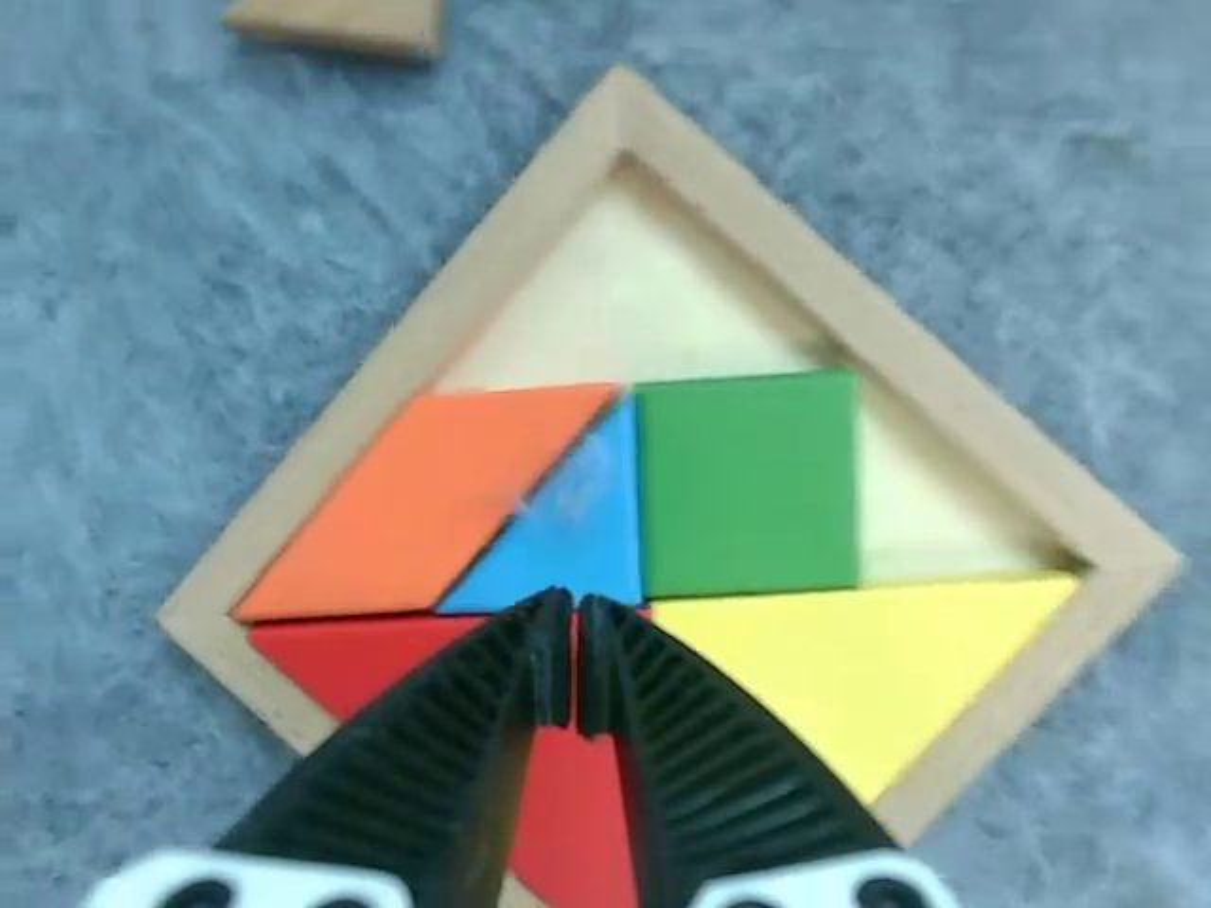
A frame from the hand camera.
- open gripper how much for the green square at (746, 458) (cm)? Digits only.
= 3.4
